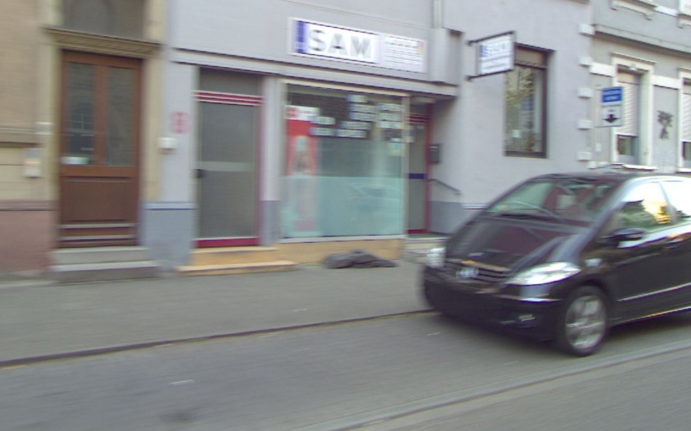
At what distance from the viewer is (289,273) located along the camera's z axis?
8579 millimetres

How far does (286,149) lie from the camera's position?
939 cm

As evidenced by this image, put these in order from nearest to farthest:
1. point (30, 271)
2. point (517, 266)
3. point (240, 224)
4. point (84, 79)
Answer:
point (517, 266) → point (30, 271) → point (84, 79) → point (240, 224)

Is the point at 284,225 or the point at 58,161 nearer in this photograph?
the point at 58,161

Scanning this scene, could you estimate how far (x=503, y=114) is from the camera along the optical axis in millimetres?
12817

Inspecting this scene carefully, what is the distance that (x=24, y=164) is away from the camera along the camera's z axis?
716cm

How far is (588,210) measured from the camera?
7333mm

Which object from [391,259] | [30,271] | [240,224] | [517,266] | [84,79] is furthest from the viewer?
[391,259]

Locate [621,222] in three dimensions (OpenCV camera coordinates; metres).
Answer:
(2.91, 0.05, 6.80)

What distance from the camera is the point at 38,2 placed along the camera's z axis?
23.3ft

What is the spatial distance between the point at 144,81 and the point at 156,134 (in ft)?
2.26

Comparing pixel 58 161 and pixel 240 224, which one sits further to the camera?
pixel 240 224

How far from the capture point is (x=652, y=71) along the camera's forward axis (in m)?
14.6

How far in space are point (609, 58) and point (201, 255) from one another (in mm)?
10060

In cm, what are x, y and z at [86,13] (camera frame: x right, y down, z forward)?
(-474, -354, 1084)

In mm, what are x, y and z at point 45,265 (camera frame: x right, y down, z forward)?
(-3634, 582, 7340)

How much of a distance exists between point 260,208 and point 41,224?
3058 mm

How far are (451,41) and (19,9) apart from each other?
6975 mm

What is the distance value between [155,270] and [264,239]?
5.90 ft

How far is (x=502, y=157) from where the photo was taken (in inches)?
462

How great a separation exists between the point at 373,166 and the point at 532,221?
5.10m

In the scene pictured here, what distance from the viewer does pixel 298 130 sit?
31.0ft

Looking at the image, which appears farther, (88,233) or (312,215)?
(312,215)
